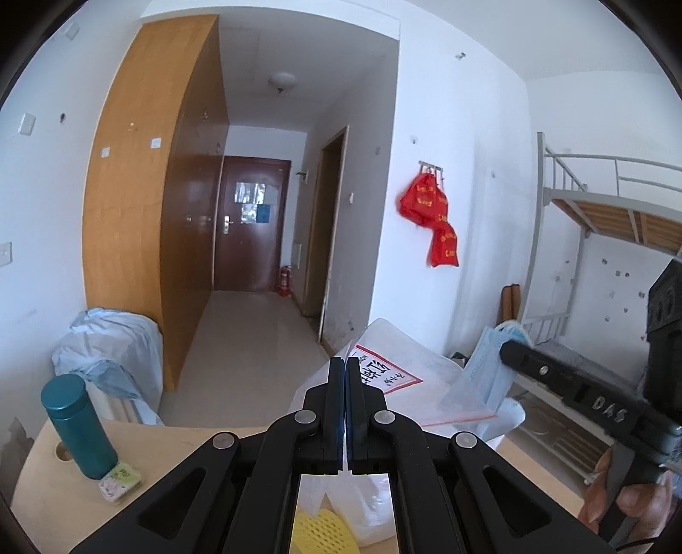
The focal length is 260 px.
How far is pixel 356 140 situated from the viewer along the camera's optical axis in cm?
181.7

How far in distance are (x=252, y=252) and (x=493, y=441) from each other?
3.881m

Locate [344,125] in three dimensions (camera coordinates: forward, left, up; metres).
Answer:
(2.027, -0.017, 1.556)

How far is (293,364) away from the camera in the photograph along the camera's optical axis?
2053mm

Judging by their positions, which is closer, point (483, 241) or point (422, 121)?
point (422, 121)

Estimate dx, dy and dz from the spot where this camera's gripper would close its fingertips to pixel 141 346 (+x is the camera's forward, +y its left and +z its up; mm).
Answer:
(899, 1023, -222)

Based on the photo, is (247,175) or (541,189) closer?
(541,189)

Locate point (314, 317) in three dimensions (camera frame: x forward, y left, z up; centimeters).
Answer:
(300.7, 32.6, -24.7)

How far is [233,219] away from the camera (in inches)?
136.42

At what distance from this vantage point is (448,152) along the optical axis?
148.5 cm

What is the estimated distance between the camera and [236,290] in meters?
3.762

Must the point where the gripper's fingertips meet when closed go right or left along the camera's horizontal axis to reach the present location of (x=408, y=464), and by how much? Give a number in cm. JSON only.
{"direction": "right", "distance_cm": 1.8}

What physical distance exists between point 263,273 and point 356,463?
3.987m

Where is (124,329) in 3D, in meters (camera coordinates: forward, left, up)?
(1.001, 1.132, -0.173)

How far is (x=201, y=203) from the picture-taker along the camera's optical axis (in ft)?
7.286

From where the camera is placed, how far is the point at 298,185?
11.981 ft

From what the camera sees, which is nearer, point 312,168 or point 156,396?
point 156,396

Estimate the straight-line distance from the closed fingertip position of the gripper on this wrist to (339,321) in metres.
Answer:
1.941

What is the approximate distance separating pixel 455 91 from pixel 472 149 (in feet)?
1.570

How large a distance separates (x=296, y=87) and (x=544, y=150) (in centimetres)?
231.9

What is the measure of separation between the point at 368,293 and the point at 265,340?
4.012ft

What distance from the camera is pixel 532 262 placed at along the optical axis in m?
1.156

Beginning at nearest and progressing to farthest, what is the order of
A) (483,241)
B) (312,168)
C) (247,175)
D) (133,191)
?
(133,191) → (483,241) → (312,168) → (247,175)

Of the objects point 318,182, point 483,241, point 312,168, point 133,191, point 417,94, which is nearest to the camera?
point 133,191

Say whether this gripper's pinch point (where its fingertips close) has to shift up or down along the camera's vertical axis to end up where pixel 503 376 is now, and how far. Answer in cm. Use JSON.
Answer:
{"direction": "down", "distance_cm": 2.4}

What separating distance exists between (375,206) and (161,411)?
1836 mm

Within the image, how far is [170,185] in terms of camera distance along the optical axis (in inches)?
46.83
